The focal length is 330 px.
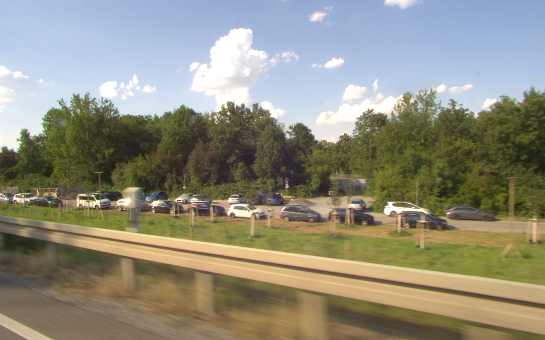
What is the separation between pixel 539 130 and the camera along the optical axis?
4154 centimetres

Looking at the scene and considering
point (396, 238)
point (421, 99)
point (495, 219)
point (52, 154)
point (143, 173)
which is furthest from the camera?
point (52, 154)

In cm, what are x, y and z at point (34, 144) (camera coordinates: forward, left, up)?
(7731, 5609, 588)

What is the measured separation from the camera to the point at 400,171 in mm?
41697

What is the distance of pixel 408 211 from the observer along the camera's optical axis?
32.8 metres

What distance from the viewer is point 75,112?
2649 inches

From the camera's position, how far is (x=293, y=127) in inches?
2745

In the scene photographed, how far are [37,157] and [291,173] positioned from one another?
6060 cm

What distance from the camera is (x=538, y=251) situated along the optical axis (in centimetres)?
2168

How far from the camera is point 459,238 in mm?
27507

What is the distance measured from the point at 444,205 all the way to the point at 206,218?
2693 centimetres

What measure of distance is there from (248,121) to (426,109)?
3822cm

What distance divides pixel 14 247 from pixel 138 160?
60.6 m

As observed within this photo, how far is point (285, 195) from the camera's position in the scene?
5483cm

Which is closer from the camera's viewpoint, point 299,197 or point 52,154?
point 299,197

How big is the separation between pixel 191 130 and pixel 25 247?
64.0 meters

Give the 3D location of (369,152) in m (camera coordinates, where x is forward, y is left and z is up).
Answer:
(61.05, -17.81, 3.00)

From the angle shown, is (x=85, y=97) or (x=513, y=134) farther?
(x=85, y=97)

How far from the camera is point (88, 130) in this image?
2651 inches

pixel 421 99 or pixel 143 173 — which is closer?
pixel 421 99

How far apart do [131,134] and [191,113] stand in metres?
19.4

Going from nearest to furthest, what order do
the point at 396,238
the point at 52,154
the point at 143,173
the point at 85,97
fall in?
the point at 396,238 → the point at 143,173 → the point at 85,97 → the point at 52,154

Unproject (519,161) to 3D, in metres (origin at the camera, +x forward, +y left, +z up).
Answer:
(38.84, -28.56, 0.90)
